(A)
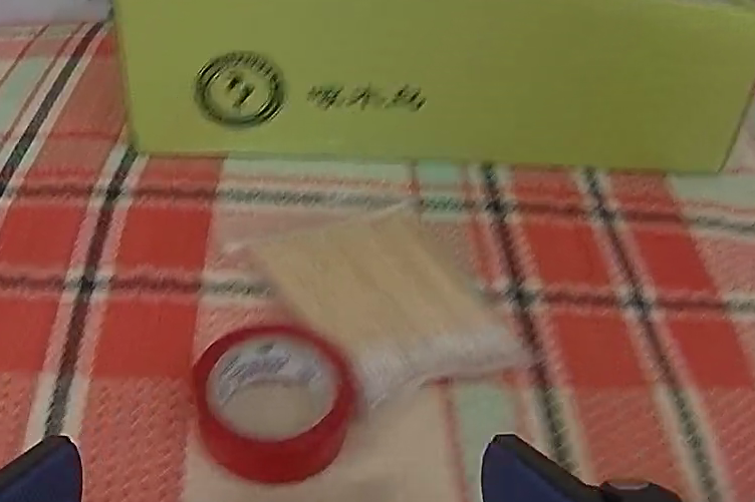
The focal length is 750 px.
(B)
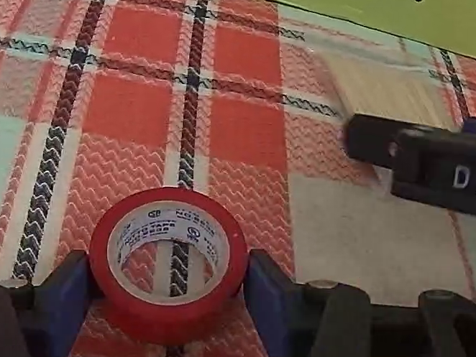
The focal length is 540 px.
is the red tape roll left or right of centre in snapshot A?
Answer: left
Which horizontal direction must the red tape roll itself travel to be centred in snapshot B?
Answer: right
